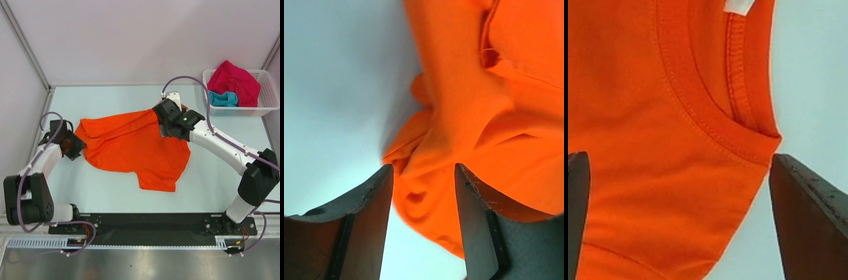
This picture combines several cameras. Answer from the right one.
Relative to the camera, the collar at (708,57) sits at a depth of 30.4 cm.
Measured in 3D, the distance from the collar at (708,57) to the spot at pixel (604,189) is 10.5 cm.
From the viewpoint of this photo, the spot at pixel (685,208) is 31.8 cm away.
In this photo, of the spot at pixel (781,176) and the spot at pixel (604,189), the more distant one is the spot at pixel (604,189).
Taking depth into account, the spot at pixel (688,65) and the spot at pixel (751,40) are 4.3 cm apart.
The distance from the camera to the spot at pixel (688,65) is 30.3 cm.
